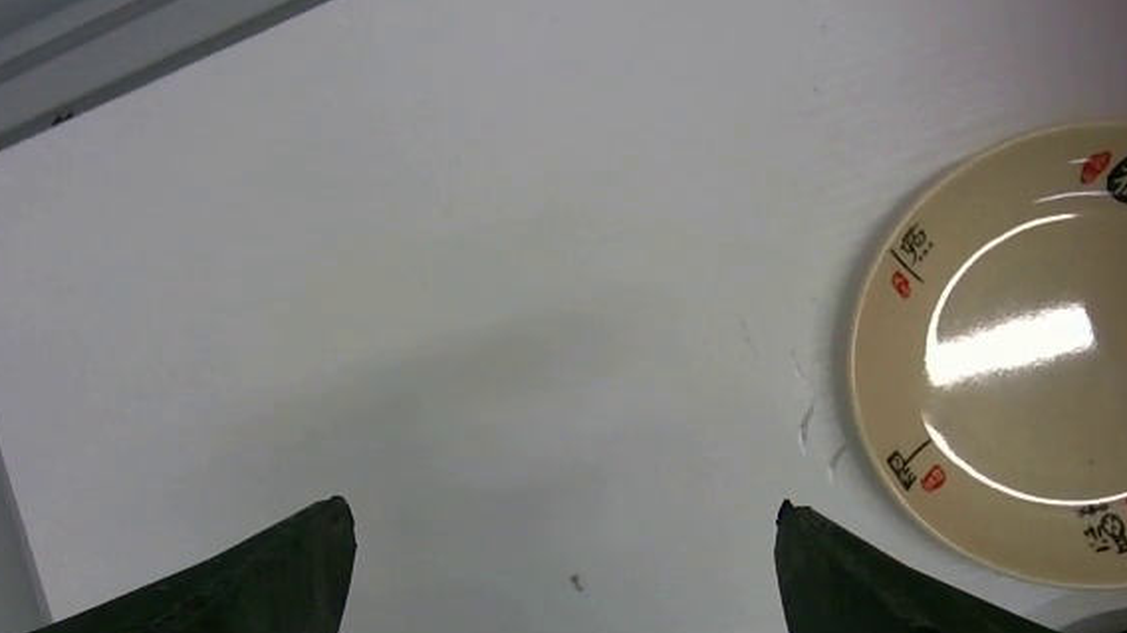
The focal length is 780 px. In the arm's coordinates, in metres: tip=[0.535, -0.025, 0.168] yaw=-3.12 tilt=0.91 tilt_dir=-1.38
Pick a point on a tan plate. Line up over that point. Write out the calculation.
Tan plate: at (1038, 340)
Going straight down, the gripper lands at: (665, 480)
Error right in the picture ≈ 0.129 m
Error up in the picture ≈ 0.047 m
Picture right, in the arm's axes = (cos(yaw), sin(yaw)) = (cos(-3.12), sin(-3.12)) = (-1.000, -0.022)
Picture up, in the arm's axes = (-sin(yaw), cos(yaw)) = (0.022, -1.000)
Move = error right × picture right + error up × picture up = 0.129 × (-1.000, -0.022) + 0.047 × (0.022, -1.000) = (-0.128, -0.050) m
Goal = tip + move = (0.535, -0.025) + (-0.128, -0.050) = (0.407, -0.075) m
Length of the move = √((-0.128)² + (-0.050)²) = 0.137 m
Already lined up (within 0.02 m)? 0.137 ≥ 0.02, so no
